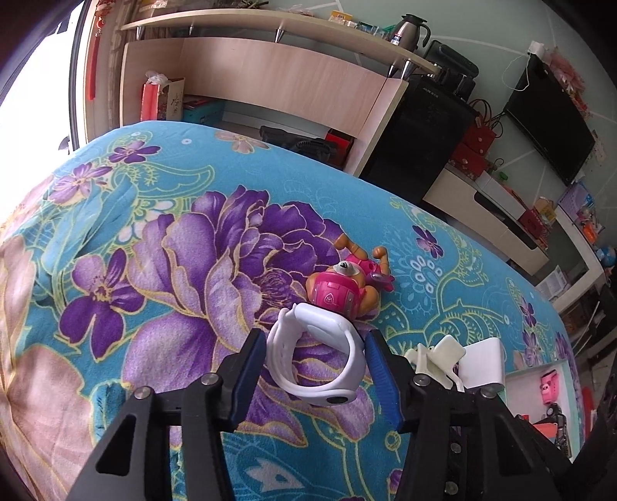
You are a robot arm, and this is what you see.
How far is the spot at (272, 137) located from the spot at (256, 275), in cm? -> Best guess: 107.5 cm.
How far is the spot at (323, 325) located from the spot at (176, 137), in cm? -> Best guess: 29.5 cm.
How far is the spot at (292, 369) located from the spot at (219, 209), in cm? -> Best guess: 14.0 cm.
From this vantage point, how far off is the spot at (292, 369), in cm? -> That's 13.1 cm.
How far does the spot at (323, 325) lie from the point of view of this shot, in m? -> It's 0.124 m away.
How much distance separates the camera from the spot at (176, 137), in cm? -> Around 23.3 cm.
